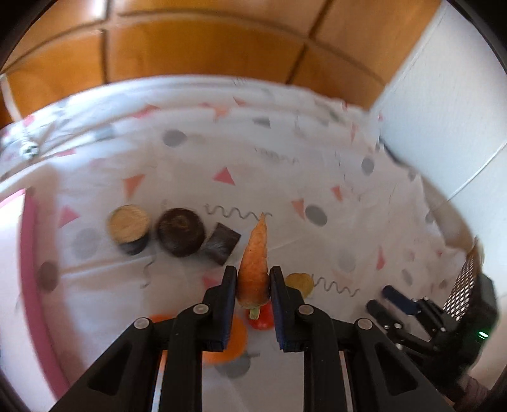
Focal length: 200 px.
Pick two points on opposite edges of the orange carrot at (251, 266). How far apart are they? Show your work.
Physical size ≈ 1.6 cm
Endpoints: (240, 266), (267, 266)
Size in pixels = 267 - 240 = 27 px
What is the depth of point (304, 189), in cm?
24.6
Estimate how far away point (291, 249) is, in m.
0.195
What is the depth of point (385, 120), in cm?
48.9
